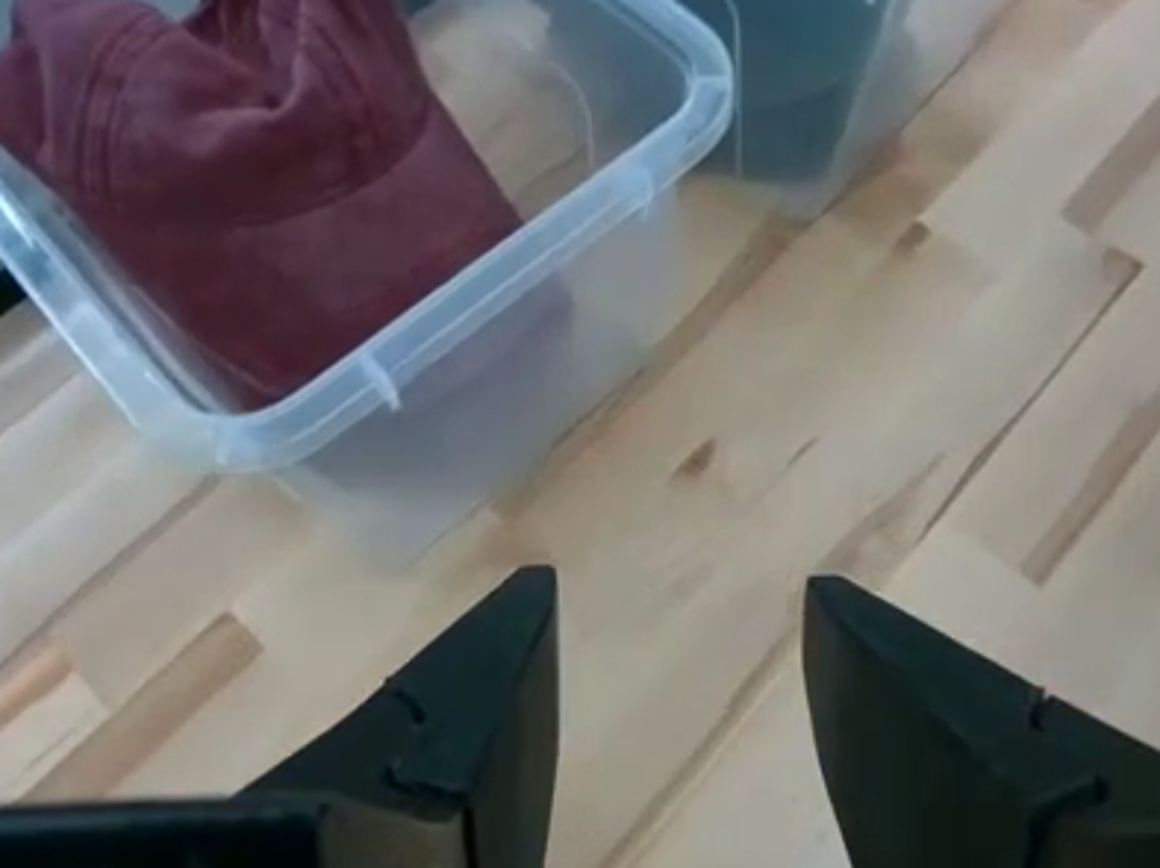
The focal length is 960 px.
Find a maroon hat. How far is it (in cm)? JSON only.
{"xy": [239, 139], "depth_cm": 30.1}
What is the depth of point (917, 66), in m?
0.45
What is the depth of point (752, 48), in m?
0.36
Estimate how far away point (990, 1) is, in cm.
48.0
